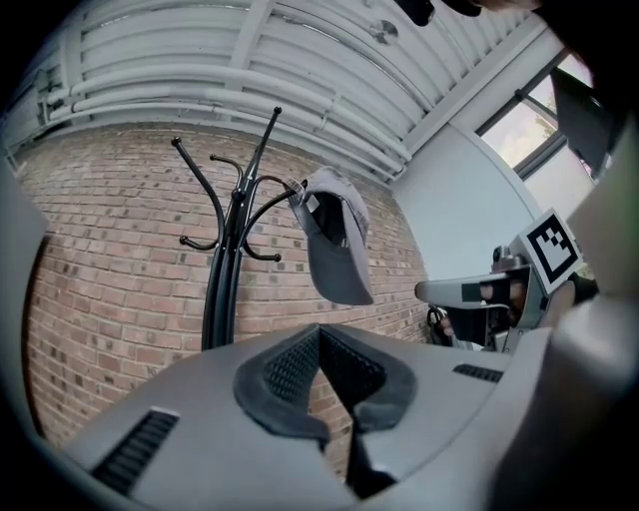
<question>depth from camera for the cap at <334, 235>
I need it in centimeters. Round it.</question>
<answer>30 cm.</answer>
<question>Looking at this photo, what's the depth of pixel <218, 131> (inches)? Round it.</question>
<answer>32 in.</answer>
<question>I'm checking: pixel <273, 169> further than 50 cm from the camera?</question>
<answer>Yes.</answer>
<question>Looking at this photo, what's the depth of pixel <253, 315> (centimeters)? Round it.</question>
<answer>50 cm.</answer>
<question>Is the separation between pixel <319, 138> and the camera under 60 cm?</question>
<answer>No.</answer>
